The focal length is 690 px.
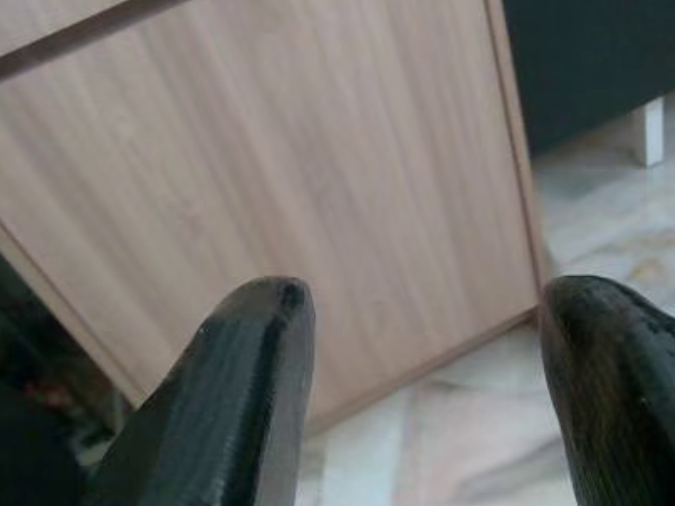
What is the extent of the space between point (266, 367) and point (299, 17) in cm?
64.5

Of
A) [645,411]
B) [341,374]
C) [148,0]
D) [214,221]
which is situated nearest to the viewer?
[645,411]

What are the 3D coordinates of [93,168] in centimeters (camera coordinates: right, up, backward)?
(-23.9, 8.3, -68.7)

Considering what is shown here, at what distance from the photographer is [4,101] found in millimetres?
626

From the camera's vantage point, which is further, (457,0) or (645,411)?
(457,0)

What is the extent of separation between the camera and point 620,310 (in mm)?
80

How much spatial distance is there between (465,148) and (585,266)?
45.6 centimetres

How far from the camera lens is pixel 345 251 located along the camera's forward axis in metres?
0.84

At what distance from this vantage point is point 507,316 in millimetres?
1004

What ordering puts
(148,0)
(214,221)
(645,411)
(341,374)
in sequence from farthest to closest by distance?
(341,374) > (214,221) > (148,0) > (645,411)

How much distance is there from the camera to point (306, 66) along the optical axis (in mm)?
698

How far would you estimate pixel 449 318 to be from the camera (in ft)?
3.17

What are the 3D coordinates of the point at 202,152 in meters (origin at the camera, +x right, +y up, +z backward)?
(-0.138, 0.104, -0.714)

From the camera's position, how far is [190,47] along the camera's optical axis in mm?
652

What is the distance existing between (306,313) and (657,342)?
0.05 meters

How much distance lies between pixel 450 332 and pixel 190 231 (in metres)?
0.42

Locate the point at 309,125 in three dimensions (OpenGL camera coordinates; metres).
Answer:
(-0.029, 0.137, -0.736)

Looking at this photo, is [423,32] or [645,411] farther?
[423,32]

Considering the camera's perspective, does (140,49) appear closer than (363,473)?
Yes

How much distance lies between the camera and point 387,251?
2.830ft

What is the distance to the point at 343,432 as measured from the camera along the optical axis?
1058 millimetres

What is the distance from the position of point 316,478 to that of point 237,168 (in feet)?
1.67

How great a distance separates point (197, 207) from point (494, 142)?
1.184 ft
